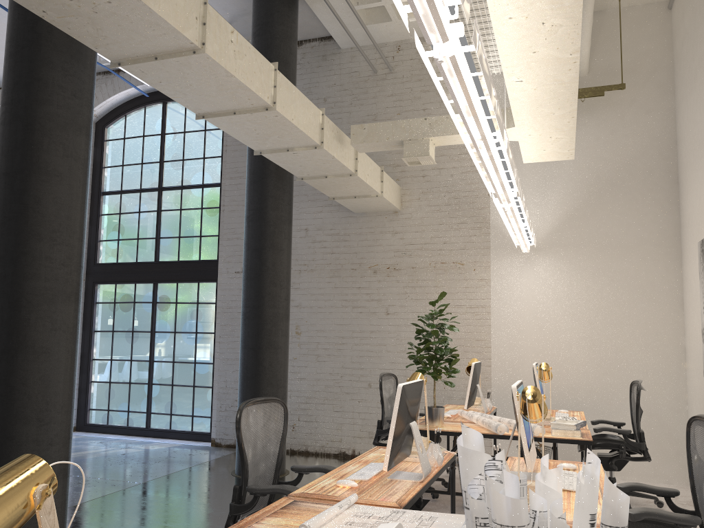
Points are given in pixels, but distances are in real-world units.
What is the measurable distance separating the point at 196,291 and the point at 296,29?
385 cm

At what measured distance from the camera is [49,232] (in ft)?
11.8

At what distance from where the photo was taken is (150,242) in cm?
906

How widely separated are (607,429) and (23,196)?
4766mm

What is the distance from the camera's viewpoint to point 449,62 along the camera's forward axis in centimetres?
215

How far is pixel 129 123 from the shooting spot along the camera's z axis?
30.9 ft

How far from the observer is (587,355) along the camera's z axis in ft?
21.7

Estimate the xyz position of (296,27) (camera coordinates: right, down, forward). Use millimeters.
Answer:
(-631, -2801, 6953)

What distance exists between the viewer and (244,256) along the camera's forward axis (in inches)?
260

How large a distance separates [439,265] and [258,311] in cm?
226

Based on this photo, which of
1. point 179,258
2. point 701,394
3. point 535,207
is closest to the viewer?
point 701,394

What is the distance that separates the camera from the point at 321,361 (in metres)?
7.63

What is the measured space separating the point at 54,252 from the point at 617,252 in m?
5.55

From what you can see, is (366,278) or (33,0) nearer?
(33,0)

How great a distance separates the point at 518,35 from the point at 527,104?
1021 millimetres

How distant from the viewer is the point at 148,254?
9.05 m

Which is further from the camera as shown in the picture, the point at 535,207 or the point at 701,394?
the point at 535,207

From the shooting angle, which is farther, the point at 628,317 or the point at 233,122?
the point at 628,317

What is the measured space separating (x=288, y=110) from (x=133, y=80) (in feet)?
18.6

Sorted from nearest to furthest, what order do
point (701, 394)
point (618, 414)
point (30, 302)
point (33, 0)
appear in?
point (33, 0), point (30, 302), point (701, 394), point (618, 414)

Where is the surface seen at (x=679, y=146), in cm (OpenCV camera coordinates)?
(345, -134, 642)

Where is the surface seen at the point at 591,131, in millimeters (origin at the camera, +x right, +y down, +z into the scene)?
(2698, -1596, 6865)

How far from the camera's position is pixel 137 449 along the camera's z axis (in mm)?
7650
